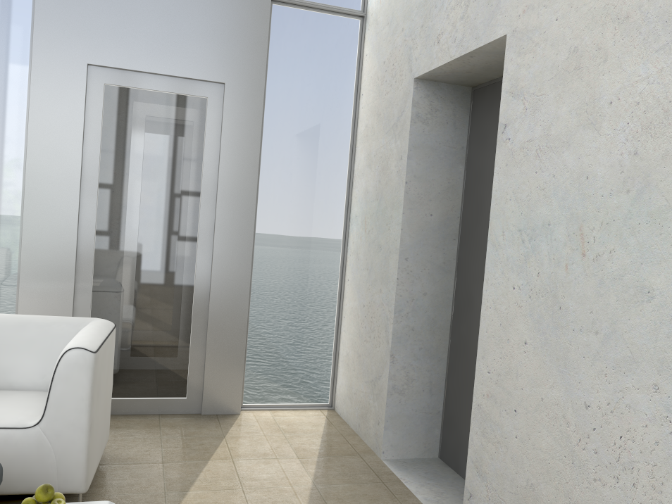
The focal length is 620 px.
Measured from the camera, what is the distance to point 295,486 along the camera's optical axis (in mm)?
3024

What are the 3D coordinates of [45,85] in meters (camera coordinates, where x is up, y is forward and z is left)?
(0.96, 3.58, 1.67)

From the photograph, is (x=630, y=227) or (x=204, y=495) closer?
(x=630, y=227)

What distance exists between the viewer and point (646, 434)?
1.71 meters

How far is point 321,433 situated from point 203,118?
6.82 ft

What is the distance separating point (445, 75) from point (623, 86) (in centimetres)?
148

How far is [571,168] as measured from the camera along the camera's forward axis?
208 centimetres

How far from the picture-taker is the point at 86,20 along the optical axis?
362 cm

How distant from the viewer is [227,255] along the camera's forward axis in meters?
3.96

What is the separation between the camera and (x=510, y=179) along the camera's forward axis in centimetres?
242

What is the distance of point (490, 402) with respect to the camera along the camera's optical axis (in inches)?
96.7

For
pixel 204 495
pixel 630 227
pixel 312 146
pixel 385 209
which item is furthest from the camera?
pixel 312 146

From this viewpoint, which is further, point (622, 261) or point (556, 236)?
point (556, 236)

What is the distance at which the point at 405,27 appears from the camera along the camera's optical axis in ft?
11.6

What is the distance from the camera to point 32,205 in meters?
3.60

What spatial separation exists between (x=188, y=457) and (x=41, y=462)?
884mm

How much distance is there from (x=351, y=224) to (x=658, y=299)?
2.65m

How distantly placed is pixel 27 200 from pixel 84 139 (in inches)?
18.8

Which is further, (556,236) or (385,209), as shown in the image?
(385,209)

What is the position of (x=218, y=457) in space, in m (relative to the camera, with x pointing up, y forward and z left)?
(-1.09, 3.30, 0.63)

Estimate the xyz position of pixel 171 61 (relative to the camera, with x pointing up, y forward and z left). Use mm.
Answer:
(1154, 3778, 996)

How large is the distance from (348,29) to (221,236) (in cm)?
163

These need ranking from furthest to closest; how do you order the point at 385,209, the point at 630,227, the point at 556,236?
the point at 385,209
the point at 556,236
the point at 630,227
